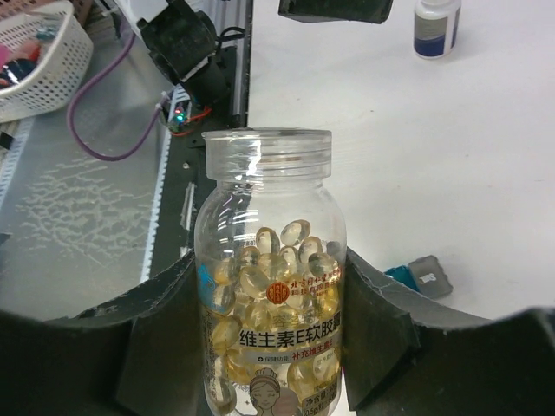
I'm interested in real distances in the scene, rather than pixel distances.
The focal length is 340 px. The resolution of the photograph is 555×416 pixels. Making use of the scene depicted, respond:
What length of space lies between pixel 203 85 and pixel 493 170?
1.254 ft

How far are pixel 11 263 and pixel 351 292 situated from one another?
0.614 m

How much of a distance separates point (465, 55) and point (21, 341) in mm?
515

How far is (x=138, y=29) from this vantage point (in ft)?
1.309

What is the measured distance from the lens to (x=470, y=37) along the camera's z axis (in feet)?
1.420

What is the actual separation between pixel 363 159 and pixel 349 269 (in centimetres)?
31.9

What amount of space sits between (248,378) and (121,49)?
30.29 inches

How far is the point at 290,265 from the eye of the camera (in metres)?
0.090

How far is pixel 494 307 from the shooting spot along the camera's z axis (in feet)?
1.000

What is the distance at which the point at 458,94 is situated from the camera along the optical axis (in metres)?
0.405

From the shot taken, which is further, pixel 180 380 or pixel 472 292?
pixel 472 292

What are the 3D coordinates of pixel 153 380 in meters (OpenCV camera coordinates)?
(-0.027, 0.037, 0.072)

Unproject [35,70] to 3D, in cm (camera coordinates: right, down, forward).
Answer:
(-42.4, -24.2, 58.5)

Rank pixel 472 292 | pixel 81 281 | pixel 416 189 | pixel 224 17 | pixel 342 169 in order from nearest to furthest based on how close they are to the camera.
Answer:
pixel 472 292 → pixel 416 189 → pixel 342 169 → pixel 81 281 → pixel 224 17

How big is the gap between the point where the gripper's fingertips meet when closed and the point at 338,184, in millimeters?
272

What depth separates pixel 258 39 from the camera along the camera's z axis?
0.569 metres

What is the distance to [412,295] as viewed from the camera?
0.087 metres

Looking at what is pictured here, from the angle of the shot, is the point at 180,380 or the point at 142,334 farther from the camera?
the point at 180,380

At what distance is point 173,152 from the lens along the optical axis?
514mm

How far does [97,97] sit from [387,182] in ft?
1.872

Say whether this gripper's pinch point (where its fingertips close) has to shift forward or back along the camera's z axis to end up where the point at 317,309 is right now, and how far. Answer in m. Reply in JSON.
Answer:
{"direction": "back", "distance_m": 0.056}

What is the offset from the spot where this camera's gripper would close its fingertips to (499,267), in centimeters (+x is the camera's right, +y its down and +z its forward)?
(21.1, 3.8, 16.7)

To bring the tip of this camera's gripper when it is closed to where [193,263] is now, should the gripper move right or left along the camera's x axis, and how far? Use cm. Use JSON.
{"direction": "left", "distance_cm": 2.7}

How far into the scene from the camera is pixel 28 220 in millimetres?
559

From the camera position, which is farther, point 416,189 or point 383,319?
point 416,189

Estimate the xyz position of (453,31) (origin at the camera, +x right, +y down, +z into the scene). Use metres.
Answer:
(0.215, -0.216, 0.407)

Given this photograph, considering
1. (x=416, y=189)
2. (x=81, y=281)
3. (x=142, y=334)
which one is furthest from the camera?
(x=81, y=281)
